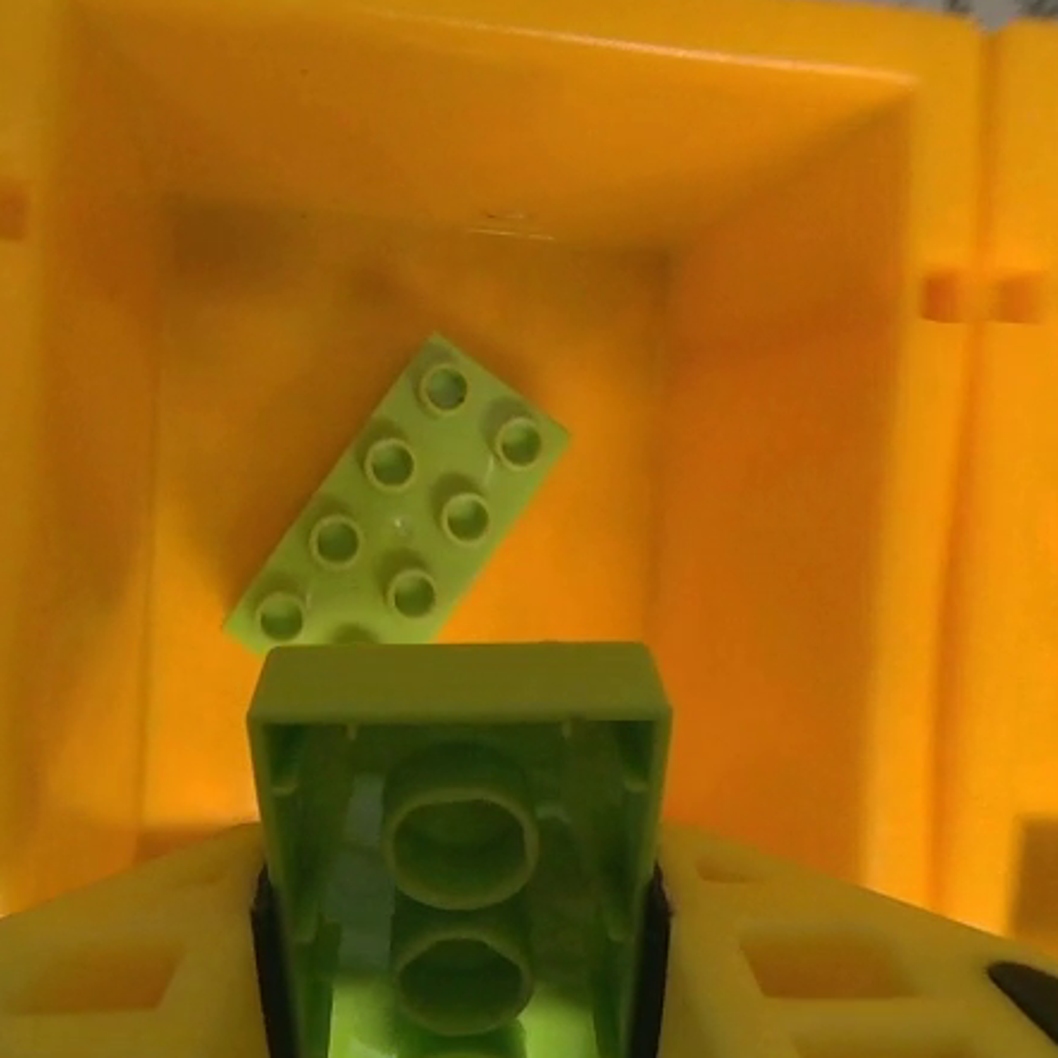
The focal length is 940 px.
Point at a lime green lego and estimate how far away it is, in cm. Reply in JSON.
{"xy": [441, 470], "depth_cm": 16.3}
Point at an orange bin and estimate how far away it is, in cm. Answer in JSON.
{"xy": [685, 207], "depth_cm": 16.2}
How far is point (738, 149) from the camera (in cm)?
13.7
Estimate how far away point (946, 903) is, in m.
0.119
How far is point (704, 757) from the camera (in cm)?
16.4
